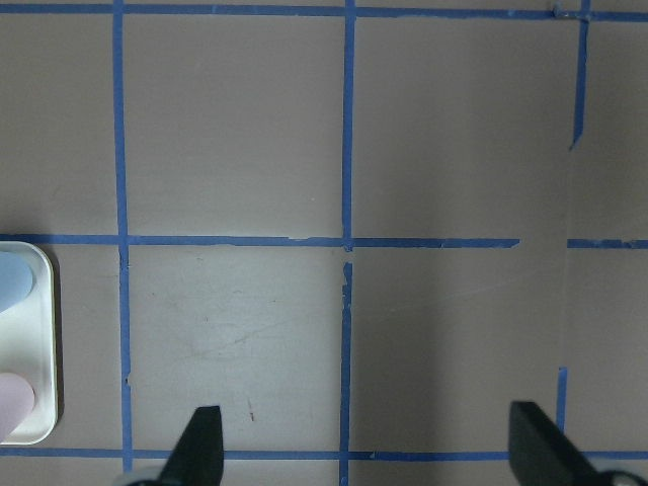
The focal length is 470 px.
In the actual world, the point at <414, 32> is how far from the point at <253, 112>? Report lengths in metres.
About 0.183 m.
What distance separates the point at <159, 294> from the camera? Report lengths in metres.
About 0.508 m.
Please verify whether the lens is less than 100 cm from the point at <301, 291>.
Yes.
